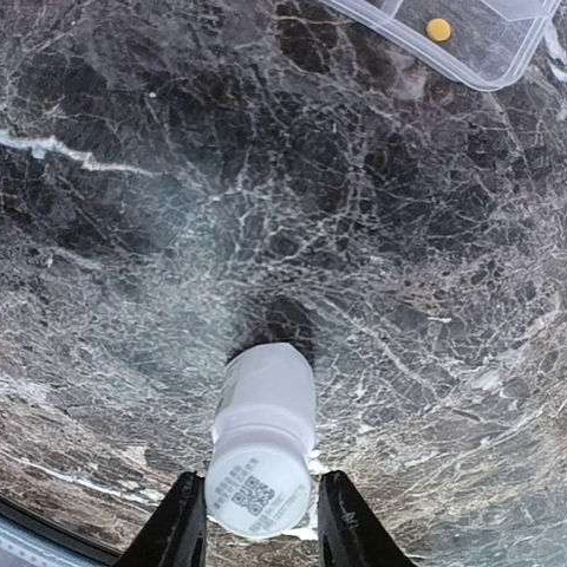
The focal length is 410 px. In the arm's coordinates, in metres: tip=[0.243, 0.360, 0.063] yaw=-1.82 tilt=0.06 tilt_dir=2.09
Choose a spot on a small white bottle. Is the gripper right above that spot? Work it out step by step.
Small white bottle: at (262, 431)
Spot straight below the gripper: (262, 490)
Offset right in the image ≈ 0.001 m
Offset up in the image ≈ 0.014 m
Image right, in the arm's axes = (cos(yaw), sin(yaw)) = (cos(-1.82), sin(-1.82)) = (-0.247, -0.969)
Image up, in the arm's axes = (-sin(yaw), cos(yaw)) = (0.969, -0.247)
Move = offset right * image right + offset up * image up = 0.001 * (-0.247, -0.969) + 0.014 * (0.969, -0.247) = (0.013, -0.004) m
Target = tip + move = (0.243, 0.360) + (0.013, -0.004) = (0.256, 0.356) m
Distance to move = sqrt(0.013^2 + (-0.004)^2) = 0.014 m
Lined up (within 0.02 m)? 0.014 < 0.02, so yes
